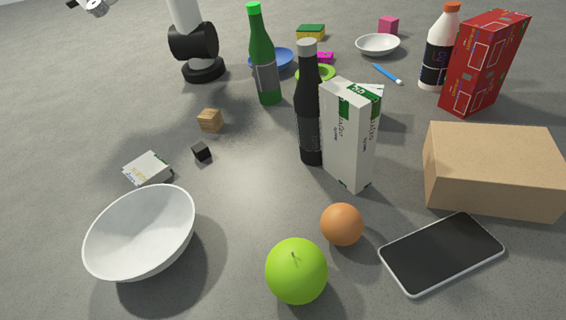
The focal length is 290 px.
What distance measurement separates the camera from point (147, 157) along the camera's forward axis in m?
0.606

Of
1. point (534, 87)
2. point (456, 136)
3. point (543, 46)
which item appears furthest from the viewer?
point (543, 46)

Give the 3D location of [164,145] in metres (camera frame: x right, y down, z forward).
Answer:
(-0.276, -0.033, 0.672)

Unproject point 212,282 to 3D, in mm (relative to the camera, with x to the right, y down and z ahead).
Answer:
(-102, 178, 418)

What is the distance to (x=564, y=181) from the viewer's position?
376mm

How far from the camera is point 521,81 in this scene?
667 mm

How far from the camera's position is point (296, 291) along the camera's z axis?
0.337m

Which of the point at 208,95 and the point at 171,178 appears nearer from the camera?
the point at 171,178

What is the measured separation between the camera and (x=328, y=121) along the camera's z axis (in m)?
0.454

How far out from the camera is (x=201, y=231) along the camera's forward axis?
48.6 cm

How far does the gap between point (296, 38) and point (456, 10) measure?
0.538 metres

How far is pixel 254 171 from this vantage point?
0.572m

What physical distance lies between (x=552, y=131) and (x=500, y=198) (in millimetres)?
265

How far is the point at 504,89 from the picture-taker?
2.152 ft

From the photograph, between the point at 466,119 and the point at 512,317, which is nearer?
the point at 512,317

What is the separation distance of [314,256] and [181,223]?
0.832ft

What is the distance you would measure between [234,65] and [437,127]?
66.6cm
